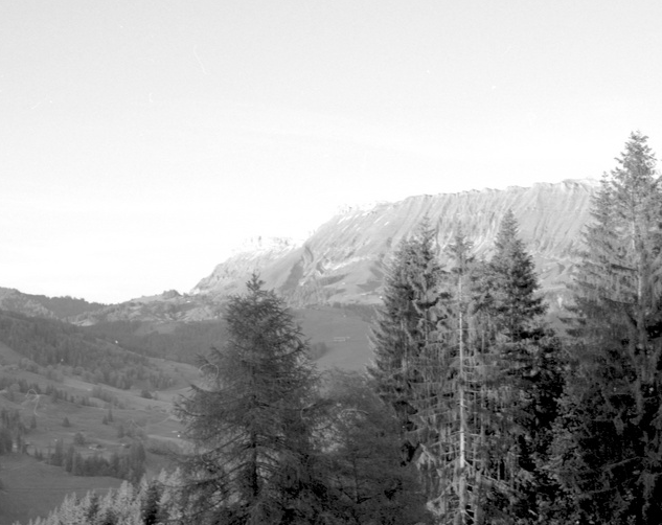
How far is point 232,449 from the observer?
96.0 ft

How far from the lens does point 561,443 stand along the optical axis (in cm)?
4309

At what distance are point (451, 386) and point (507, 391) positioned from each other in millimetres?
2847

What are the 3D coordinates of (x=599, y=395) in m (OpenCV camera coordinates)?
(12.71, 6.37, 41.86)

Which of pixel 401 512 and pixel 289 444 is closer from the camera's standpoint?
pixel 289 444

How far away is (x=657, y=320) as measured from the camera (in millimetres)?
41301

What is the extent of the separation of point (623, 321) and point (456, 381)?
27.1ft

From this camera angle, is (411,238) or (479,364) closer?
(479,364)

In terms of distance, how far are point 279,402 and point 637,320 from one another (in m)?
20.4

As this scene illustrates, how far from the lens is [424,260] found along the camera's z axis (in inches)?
1959

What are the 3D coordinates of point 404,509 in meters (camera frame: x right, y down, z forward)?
(3.11, 10.56, 37.11)

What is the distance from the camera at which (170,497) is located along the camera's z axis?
29.3 m

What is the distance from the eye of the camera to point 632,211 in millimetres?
43988

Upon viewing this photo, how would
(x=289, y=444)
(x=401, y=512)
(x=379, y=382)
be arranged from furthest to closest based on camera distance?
(x=379, y=382) → (x=401, y=512) → (x=289, y=444)

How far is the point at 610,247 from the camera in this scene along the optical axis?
4357cm

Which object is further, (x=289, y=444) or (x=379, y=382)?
(x=379, y=382)

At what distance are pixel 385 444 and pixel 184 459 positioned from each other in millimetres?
9358

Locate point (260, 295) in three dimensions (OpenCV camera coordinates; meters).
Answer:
(-2.54, 1.25, 32.24)

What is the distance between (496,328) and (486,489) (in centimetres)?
846

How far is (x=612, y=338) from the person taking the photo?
42.0 meters

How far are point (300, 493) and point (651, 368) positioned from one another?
63.3 ft

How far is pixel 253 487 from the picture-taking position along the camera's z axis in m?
29.0

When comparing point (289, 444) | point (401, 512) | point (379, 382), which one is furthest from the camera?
point (379, 382)
